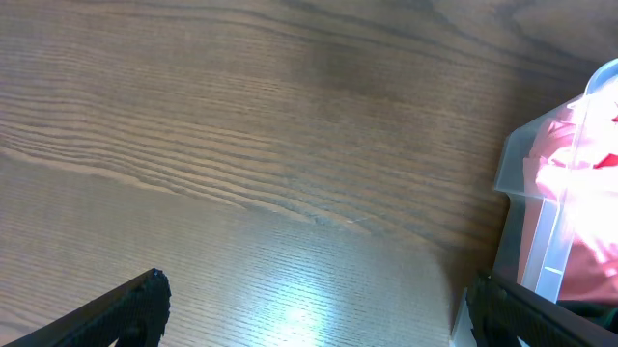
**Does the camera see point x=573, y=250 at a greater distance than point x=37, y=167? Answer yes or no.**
no

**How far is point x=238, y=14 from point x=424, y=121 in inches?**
about 9.4 inches

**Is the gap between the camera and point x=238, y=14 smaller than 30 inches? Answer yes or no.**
yes

